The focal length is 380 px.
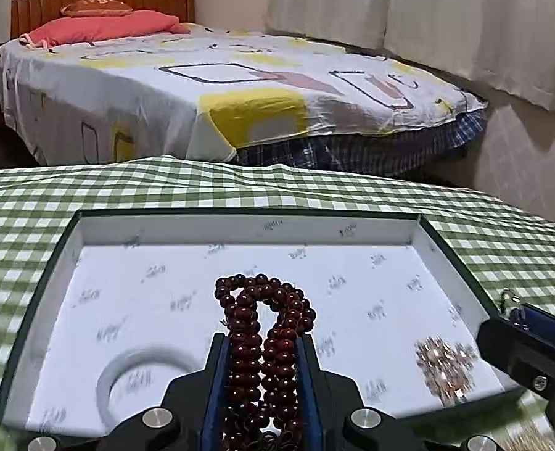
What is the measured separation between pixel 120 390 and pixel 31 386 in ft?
0.193

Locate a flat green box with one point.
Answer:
(46, 283)

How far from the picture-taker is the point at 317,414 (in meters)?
0.080

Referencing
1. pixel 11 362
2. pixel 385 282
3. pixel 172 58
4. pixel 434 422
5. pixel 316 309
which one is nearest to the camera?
pixel 11 362

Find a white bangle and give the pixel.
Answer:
[143,376]

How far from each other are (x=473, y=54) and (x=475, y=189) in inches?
25.17

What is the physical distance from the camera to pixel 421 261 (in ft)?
1.173

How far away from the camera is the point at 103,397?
0.188 metres

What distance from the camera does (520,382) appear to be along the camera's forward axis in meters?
0.106

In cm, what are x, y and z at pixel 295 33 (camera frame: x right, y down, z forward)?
(11.1, -110.2, 198.5)

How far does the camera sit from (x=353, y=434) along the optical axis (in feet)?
0.237

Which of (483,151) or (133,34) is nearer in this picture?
(483,151)

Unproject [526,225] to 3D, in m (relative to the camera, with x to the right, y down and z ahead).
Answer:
(0.376, -0.007, 0.486)

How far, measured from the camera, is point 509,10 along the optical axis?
3.862 ft

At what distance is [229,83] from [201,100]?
0.464 ft

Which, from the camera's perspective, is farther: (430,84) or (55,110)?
(430,84)

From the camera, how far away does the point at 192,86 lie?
610mm

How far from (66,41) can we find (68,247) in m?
1.837

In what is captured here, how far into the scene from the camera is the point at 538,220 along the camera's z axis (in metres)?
0.538
